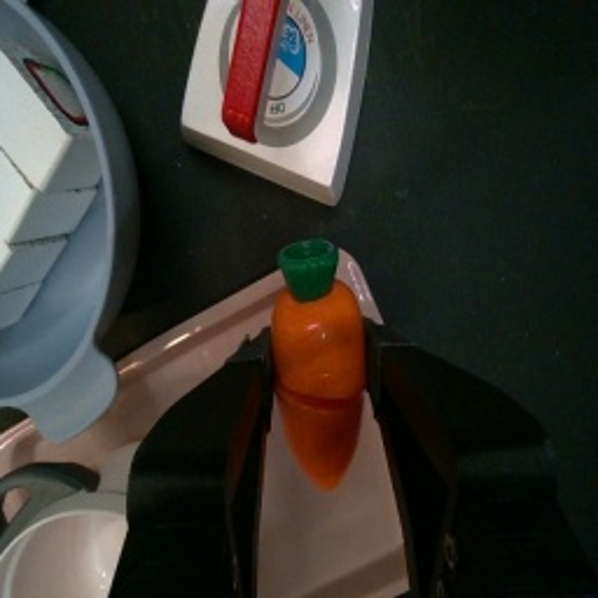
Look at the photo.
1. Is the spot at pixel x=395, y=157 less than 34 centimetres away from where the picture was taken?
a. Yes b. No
a
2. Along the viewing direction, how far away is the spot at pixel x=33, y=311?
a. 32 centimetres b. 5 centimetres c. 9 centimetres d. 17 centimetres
d
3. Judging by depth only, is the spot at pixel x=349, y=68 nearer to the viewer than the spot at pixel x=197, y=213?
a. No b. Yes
b
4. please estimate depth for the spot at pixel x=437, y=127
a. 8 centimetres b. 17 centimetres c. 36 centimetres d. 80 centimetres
b
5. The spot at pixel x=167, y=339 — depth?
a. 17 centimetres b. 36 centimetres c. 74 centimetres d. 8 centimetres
a
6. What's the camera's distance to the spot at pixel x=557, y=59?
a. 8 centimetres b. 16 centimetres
b
